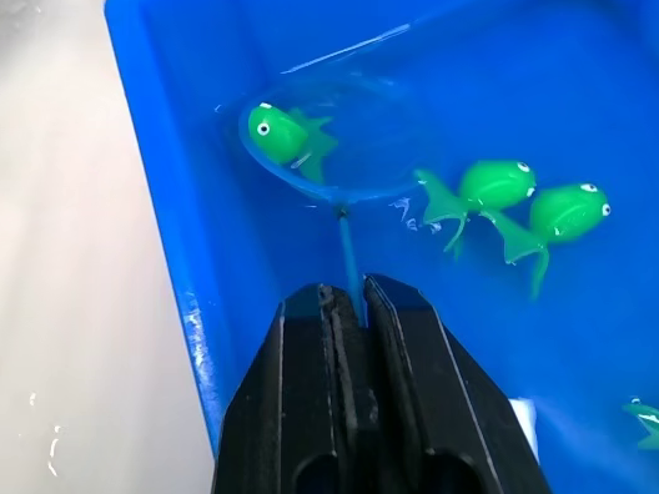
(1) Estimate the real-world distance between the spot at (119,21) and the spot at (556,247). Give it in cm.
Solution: 16 cm
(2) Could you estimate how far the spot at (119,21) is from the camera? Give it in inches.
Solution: 6 in
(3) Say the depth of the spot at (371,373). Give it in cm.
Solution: 7 cm
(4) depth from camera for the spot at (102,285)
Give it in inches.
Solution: 8 in
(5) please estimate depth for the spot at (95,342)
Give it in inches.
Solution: 7 in
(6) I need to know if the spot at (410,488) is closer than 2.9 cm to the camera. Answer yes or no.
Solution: No
